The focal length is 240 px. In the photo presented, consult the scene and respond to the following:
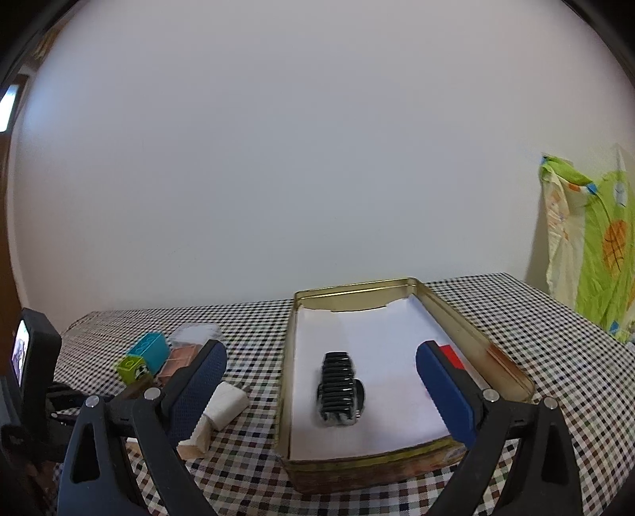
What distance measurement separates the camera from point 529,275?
47.8 cm

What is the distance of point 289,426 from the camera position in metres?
0.179

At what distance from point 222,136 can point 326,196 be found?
0.248 metres

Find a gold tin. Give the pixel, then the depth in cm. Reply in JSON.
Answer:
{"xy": [476, 341], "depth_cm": 20.7}

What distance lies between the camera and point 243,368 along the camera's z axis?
0.283 m

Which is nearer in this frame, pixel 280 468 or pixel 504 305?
pixel 280 468

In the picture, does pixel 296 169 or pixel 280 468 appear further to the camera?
pixel 296 169

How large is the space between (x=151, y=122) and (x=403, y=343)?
678 millimetres

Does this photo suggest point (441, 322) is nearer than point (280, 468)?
No

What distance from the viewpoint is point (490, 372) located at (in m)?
0.179

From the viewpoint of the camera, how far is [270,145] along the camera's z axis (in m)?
0.416

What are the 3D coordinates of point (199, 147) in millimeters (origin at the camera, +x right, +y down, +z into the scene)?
(-250, -259, 416)

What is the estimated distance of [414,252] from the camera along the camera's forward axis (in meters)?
0.474

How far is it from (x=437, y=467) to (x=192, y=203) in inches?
22.45

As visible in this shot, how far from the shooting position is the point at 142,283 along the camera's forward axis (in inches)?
20.40

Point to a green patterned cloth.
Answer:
(595, 246)

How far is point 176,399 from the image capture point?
0.062 meters

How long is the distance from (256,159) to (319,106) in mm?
159

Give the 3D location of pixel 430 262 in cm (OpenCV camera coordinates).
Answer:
(23.1, -1.9, 48.0)
